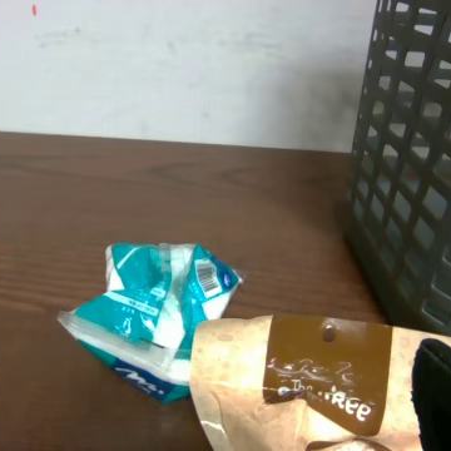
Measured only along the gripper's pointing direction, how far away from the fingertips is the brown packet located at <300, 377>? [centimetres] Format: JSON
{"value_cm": 9.7}
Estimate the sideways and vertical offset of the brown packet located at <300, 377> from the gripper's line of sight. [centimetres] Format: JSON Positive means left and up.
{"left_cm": -6.6, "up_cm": -10.5}
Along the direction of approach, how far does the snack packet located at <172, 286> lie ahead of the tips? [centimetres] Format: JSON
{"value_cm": 15.3}
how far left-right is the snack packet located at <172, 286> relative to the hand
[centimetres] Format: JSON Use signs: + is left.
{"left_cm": 0.8}
